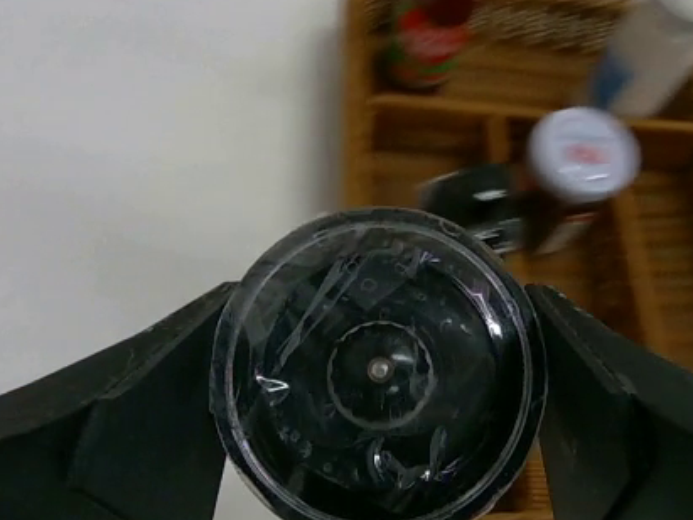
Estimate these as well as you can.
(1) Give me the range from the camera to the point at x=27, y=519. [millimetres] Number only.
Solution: 69
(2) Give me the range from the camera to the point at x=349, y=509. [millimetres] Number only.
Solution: 118
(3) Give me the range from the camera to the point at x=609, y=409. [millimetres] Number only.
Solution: 83
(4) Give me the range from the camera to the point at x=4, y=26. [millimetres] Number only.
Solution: 502
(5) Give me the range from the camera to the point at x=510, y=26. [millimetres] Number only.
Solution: 521
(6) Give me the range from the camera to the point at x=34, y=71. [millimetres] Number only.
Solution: 488
